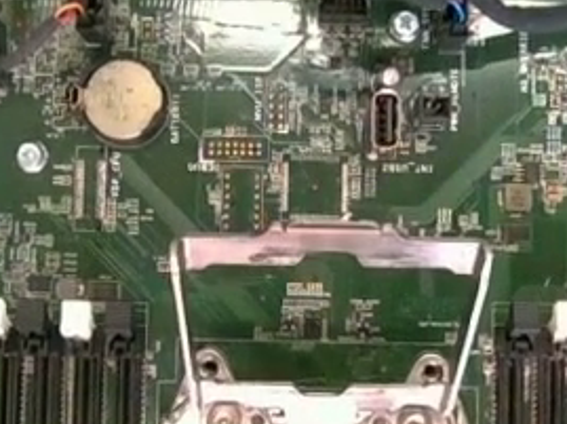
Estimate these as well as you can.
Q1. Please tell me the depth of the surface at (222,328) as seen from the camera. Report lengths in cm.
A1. 21cm

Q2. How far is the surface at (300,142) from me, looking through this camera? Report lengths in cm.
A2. 21cm

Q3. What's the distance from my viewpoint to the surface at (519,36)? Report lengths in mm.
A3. 215mm

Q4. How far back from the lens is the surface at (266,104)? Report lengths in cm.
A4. 21cm

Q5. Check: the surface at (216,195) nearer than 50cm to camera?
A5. Yes

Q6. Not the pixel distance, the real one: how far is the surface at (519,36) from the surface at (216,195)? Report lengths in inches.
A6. 3in

